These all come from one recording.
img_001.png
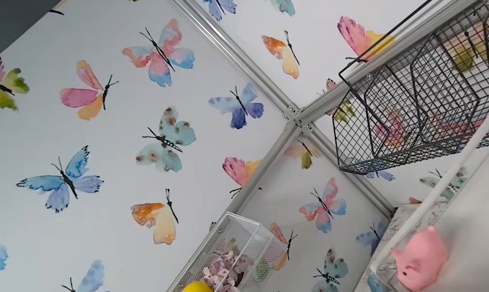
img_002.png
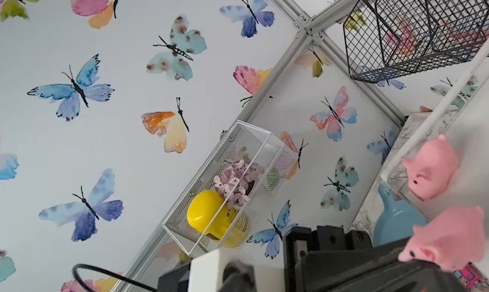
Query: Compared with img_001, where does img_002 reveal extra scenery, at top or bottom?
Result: bottom
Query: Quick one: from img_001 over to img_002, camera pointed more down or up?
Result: down
